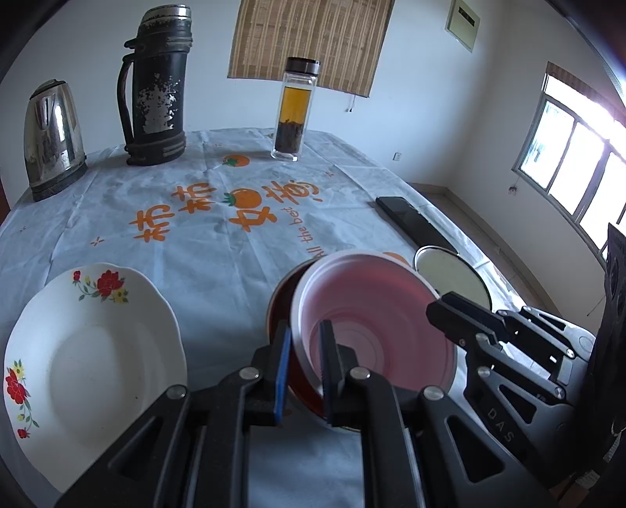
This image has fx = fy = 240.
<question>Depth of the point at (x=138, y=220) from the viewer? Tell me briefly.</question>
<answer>The depth is 9.7 in.</answer>
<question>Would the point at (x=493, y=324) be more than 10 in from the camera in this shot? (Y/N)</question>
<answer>N</answer>
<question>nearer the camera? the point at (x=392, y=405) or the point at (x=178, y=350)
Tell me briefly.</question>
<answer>That would be the point at (x=392, y=405).</answer>
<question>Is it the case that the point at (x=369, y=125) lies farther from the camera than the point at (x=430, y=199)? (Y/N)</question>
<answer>N</answer>
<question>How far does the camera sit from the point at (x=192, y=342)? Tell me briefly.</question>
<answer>Estimated at 6.5 in.</answer>
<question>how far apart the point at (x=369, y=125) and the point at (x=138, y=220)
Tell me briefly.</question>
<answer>About 85.5 in, straight-line.</answer>
